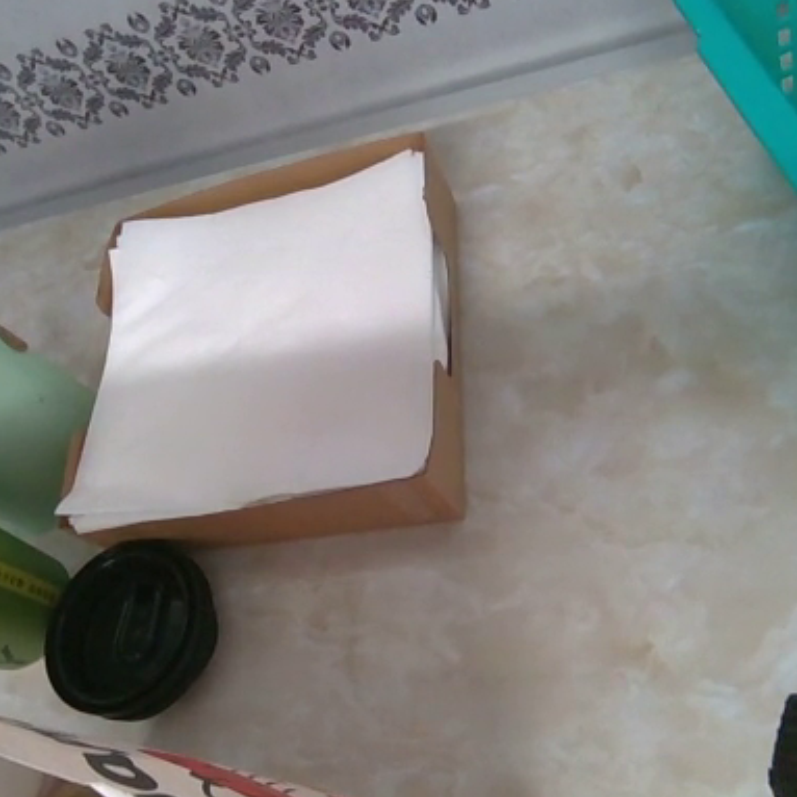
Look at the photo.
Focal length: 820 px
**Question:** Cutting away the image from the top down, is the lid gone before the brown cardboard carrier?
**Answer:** No.

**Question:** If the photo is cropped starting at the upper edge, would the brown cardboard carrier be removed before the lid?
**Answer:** Yes.

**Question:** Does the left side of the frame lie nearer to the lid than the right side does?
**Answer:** Yes.

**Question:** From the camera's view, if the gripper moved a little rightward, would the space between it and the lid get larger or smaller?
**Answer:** Larger.

